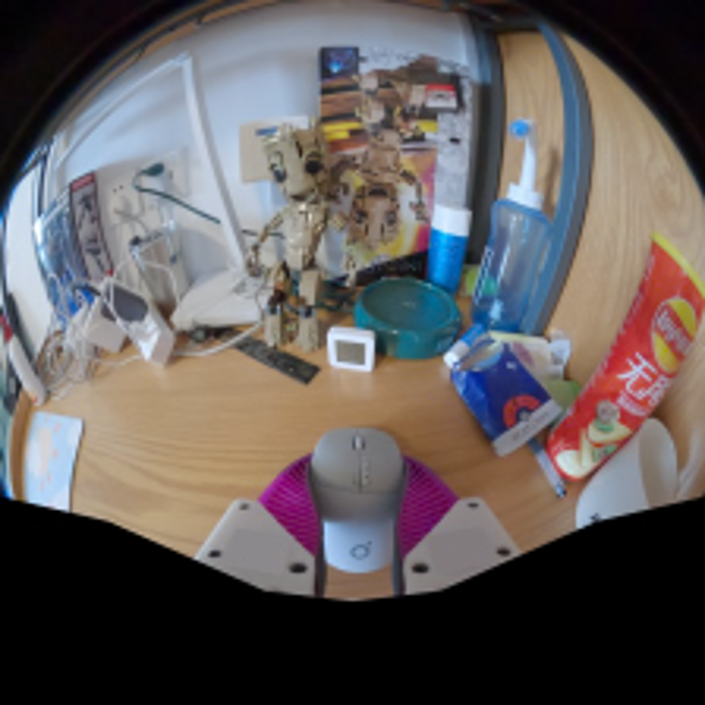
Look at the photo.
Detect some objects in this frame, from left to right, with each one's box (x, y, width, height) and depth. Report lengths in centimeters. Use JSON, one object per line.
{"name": "white power adapter", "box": [104, 280, 72, 85], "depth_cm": 26.4}
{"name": "gold robot figure", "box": [249, 123, 97, 229], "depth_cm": 21.2}
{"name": "white digital clock", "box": [327, 327, 48, 44], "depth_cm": 25.6}
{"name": "teal round bowl", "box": [352, 277, 111, 82], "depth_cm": 28.7}
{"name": "blue tissue pack", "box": [450, 334, 110, 122], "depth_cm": 22.6}
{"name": "blue plastic squeeze bottle", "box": [472, 120, 79, 214], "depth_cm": 23.8}

